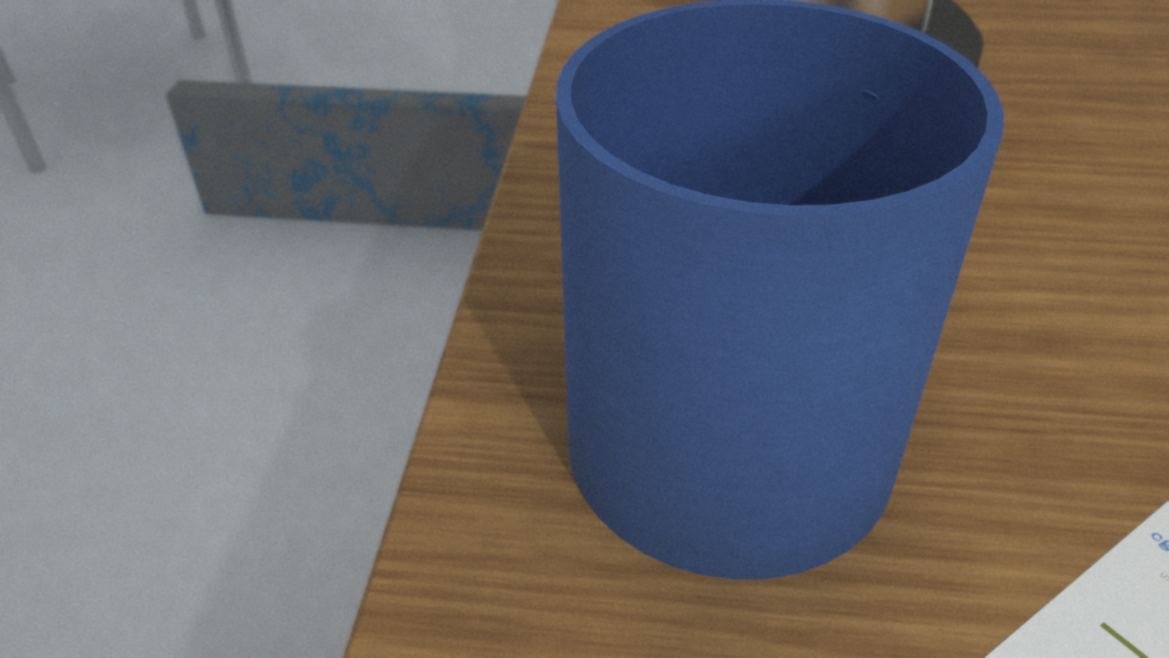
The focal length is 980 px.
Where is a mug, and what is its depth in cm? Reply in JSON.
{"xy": [752, 310], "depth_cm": 17.8}
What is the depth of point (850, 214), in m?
0.16
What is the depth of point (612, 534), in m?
0.24
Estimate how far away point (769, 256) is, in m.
0.17
